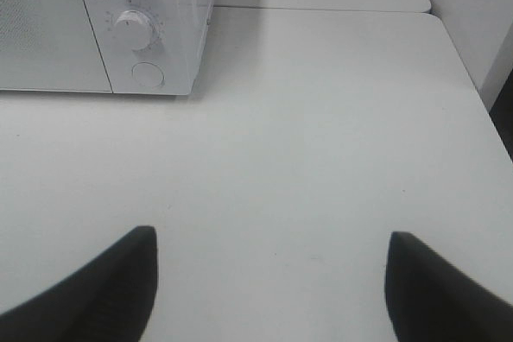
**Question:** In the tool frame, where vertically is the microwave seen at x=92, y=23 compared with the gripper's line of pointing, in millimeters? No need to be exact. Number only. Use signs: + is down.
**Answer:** -33

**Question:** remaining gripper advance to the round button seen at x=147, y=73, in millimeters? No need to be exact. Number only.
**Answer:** 373

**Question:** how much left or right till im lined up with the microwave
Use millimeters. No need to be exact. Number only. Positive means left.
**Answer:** +173

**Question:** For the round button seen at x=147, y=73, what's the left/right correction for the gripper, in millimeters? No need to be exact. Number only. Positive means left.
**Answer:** +134

